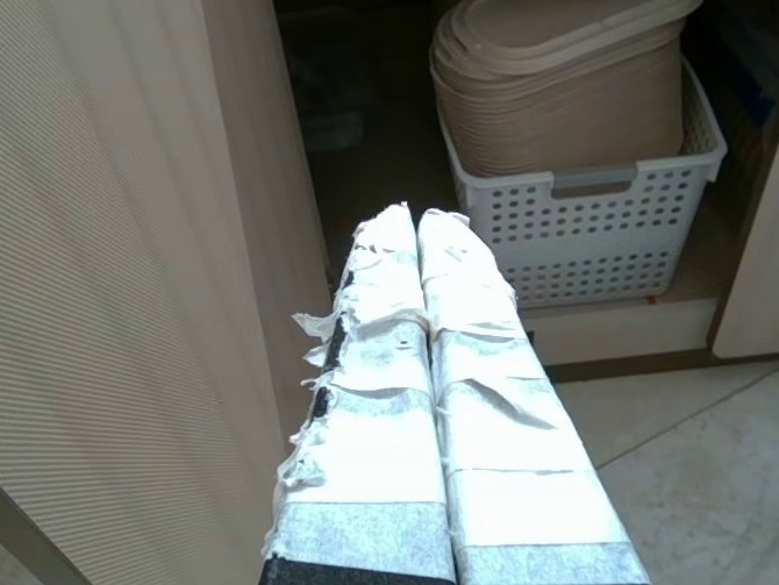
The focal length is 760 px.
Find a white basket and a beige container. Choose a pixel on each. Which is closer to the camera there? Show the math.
White basket: pixel (580, 228), depth ≈ 77.3 cm
Beige container: pixel (555, 56), depth ≈ 65.2 cm
Comparison: 65.2 < 77.3
Closer: beige container
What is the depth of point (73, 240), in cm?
30.7
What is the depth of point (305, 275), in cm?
62.4
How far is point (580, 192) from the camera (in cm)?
73.4
